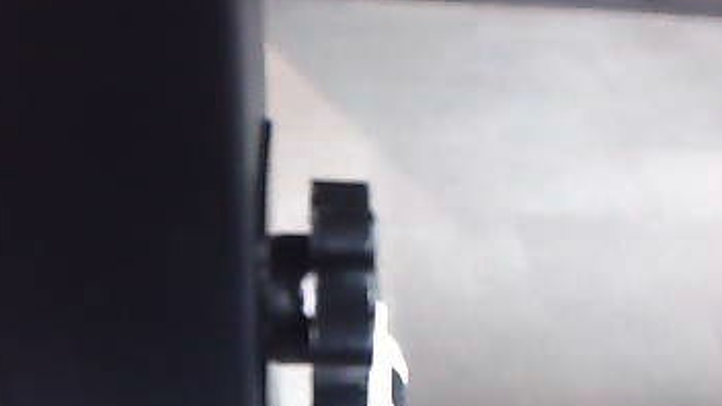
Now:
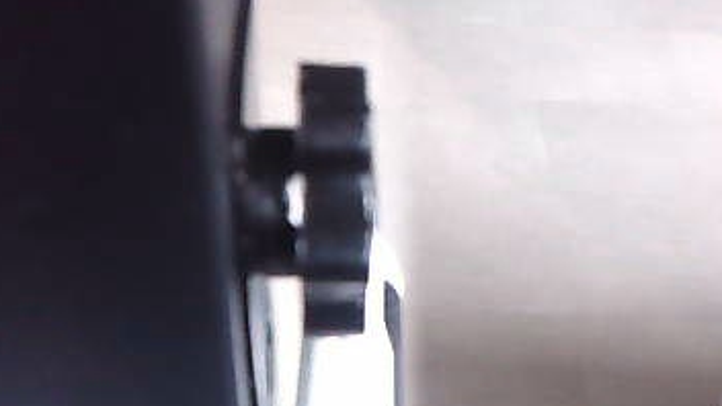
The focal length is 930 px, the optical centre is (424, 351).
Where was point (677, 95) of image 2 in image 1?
[650, 207]
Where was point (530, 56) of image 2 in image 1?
[508, 172]
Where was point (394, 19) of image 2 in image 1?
[378, 138]
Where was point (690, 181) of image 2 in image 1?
[665, 288]
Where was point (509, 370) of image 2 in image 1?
out of view
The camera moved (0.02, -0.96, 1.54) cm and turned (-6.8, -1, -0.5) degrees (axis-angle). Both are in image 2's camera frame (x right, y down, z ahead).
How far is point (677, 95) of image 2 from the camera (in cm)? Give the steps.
In image 1: (650, 207)
Lens distortion: small
Corrected for the turn = (650, 207) rotated by (6.8, 1, 0.5) degrees = (675, 93)
Parallax in x = 675 - 677 = -2 px, too small to triangulate
Depth ≈ 185.1 cm
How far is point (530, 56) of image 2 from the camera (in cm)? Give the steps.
In image 1: (508, 172)
Lens distortion: small
Corrected for the turn = (508, 172) rotated by (6.8, 1, 0.5) degrees = (529, 55)
Parallax in x = 529 - 530 = -1 px, too small to triangulate
Depth ≈ 191.0 cm
